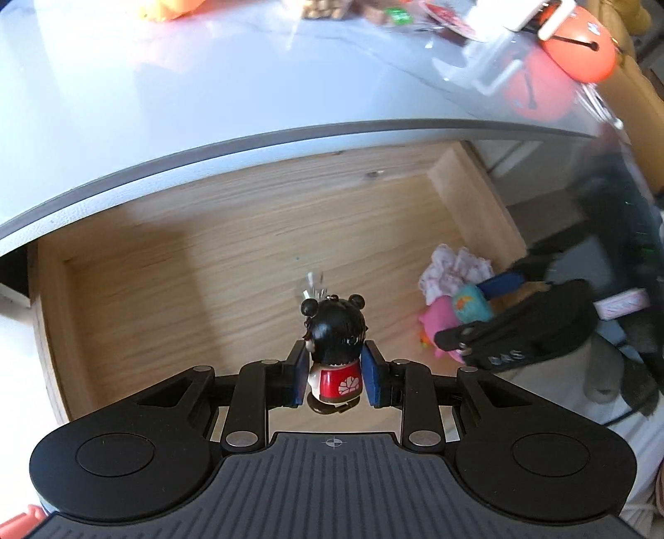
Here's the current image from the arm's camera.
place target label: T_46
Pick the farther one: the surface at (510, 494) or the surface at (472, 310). The surface at (472, 310), it's more distant.
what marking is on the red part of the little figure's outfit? It has a white flower-like marking on it.
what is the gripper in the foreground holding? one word Figurine
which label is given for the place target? The place target label is T_46.
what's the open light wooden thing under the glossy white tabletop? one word Drawer
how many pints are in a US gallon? There are 8 pints in a US gallon.
